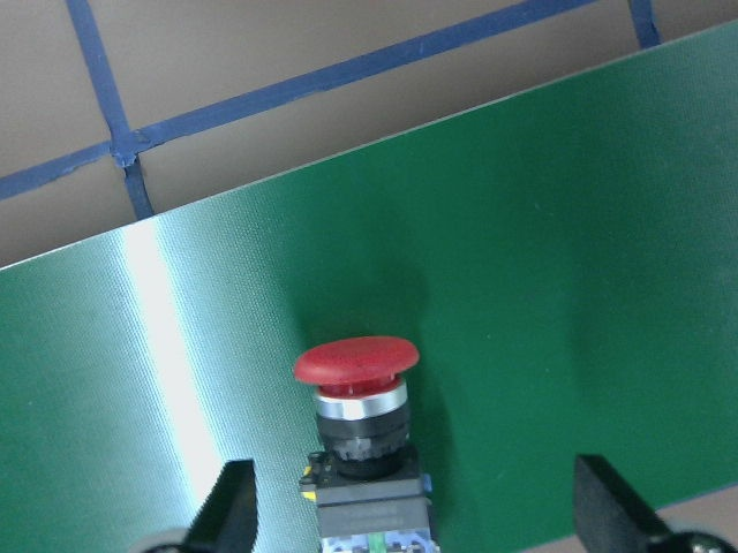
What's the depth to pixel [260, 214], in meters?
0.180 m

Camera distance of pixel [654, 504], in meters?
0.184 m

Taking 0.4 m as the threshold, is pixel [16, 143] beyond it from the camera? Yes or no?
no

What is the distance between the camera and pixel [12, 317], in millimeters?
183 mm

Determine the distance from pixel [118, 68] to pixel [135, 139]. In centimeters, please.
3.3 cm

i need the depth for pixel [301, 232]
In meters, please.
0.180 m

